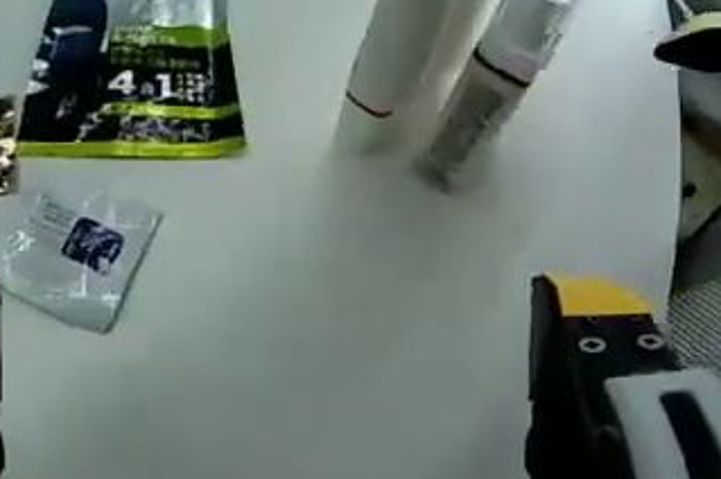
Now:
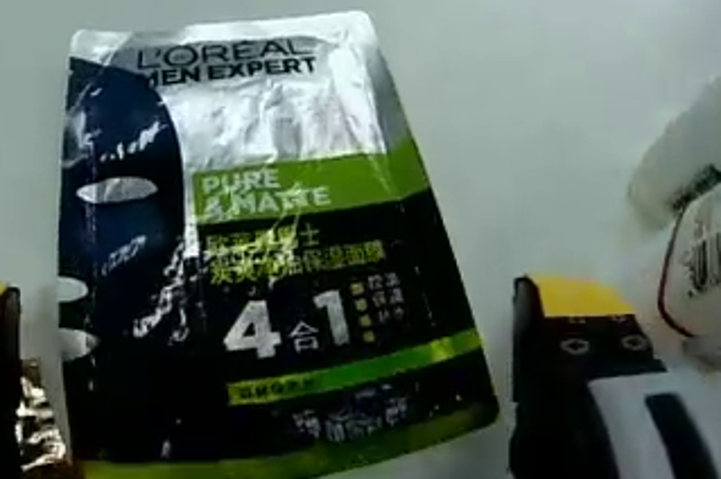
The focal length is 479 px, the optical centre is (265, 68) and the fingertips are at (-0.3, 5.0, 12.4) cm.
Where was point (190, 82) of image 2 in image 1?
out of view
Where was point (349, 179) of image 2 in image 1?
[188, 35]
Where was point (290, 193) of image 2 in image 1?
[157, 37]
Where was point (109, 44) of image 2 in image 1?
out of view
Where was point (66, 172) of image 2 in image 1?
[49, 21]
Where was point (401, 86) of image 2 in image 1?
[231, 3]
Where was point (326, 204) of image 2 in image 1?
[174, 43]
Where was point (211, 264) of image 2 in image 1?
[110, 56]
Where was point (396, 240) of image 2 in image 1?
[205, 62]
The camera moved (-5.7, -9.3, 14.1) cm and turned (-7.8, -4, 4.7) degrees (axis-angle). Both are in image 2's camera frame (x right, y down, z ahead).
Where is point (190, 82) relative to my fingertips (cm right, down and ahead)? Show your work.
Match in image 1: out of view, so can't triangulate
Depth by eye ≈ 17.2 cm
Right of the camera = (x − centre x) × depth / focal length = (190 − 265) × 17.2 / 479 = -2.7 cm
Down from the camera = (y − centre y) × depth / focal length = (82 − 68) × 17.2 / 479 = 0.5 cm
Offset = (right, down, depth) − fingertips = (-2.7, 0.5, 17.2) − (-0.3, 5.0, 12.4) = (-2.4, -4.5, 4.8) cm
Between the fingers? no
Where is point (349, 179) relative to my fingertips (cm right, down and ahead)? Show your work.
Match in image 1: (188, 35)
Lens distortion: small
With the camera's turn undone = (188, 35) rotated by (7.8, 4, -4.7) degrees = (216, -26)
Parallax in y = -26 − 179 = -205 px
Pixels from centre = -26 − 68 = -94 px
Depth = (focal length × move down − pixels from centre × move ahead) / parallax = (479 × (-9.3) − (-94) × 14.1) / (-205) = (-4454.7 − (-1325.4)) / (-205) = -3129.3 / (-205) = 15.3 cm
Right of the camera = (x − centre x) × depth / focal length = (349 − 265) × 15.3 / 479 = 2.7 cm
Down from the camera = (y − centre y) × depth / focal length = (179 − 68) × 15.3 / 479 = 3.5 cm
Offset = (right, down, depth) − fingertips = (2.7, 3.5, 15.3) − (-0.3, 5.0, 12.4) = (3.0, -1.5, 2.9) cm
Between the fingers? no
